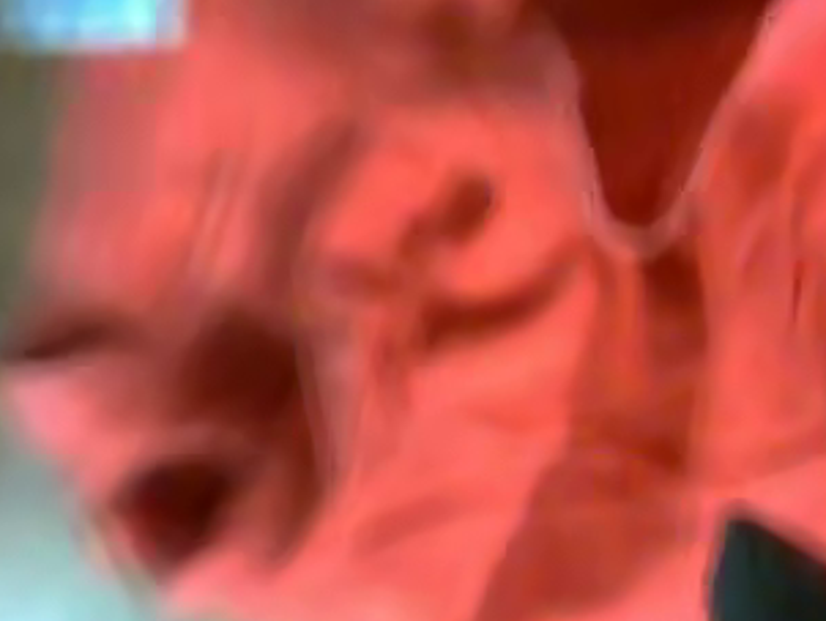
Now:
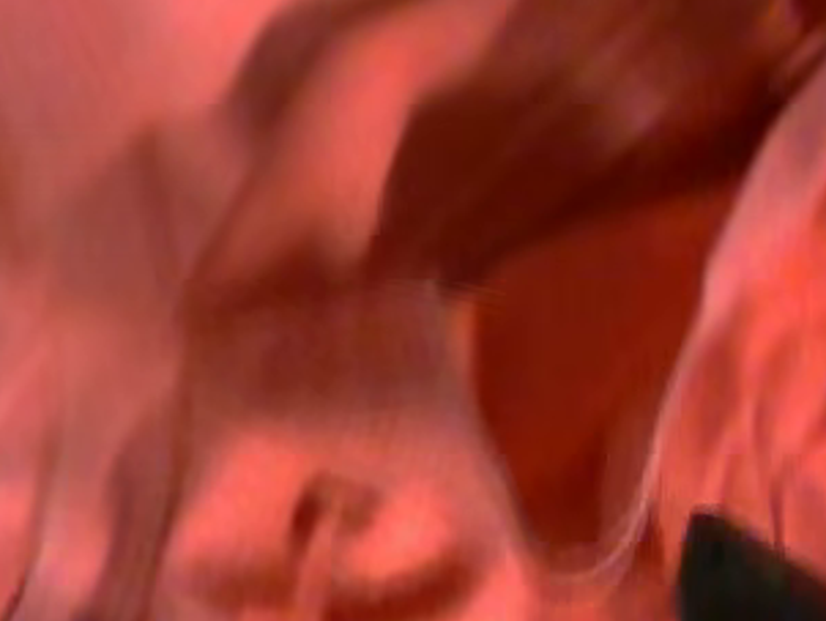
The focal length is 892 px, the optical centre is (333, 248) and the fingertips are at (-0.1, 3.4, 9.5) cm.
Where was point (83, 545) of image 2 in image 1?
[241, 235]
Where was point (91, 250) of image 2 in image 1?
[280, 1]
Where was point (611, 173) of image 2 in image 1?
out of view
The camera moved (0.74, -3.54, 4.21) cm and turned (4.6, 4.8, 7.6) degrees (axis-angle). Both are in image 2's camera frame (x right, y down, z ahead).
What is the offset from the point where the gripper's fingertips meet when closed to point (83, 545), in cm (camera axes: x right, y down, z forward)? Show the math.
Match in image 1: (241, 235)
Lens distortion: small
Without the rotation = (241, 235) rotated by (-4.6, -4.8, -7.6) degrees = (168, 324)
Shift in y = 324 − 545 = -221 px
Pixels from centre = 324 − 248 = 76 px
Depth = (focal length × move down − pixels from centre × move ahead) / shift = (892 × (-3.54) − 76 × 4.21) / (-221) = (-3157.68 − 319.96) / (-221) = -3477.64 / (-221) = 15.7 cm
Right of the camera = (x − centre x) × depth / focal length = (83 − 333) × 15.7 / 892 = -4.4 cm
Down from the camera = (y − centre y) × depth / focal length = (545 − 248) × 15.7 / 892 = 5.2 cm
Offset = (right, down, depth) − fingertips = (-4.4, 5.2, 15.7) − (-0.1, 3.4, 9.5) = (-4.3, 1.8, 6.2) cm
Between the fingers? no
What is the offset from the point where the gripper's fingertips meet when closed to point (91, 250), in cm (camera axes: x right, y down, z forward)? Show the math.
Match in image 1: (280, 1)
Lens distortion: small
Without the rotation = (280, 1) rotated by (-4.6, -4.8, -7.6) degrees = (179, 88)
Shift in y = 88 − 250 = -162 px
Pixels from centre = 88 − 248 = -160 px
Depth = (focal length × move down − pixels from centre × move ahead) / shift = (892 × (-3.54) − (-160) × 4.21) / (-162) = (-3157.68 − (-673.6)) / (-162) = -2484.08 / (-162) = 15.3 cm
Right of the camera = (x − centre x) × depth / focal length = (91 − 333) × 15.3 / 892 = -4.2 cm
Down from the camera = (y − centre y) × depth / focal length = (250 − 248) × 15.3 / 892 = 0.0 cm
Offset = (right, down, depth) − fingertips = (-4.2, 0.0, 15.3) − (-0.1, 3.4, 9.5) = (-4.1, -3.4, 5.8) cm
Between the fingers? no
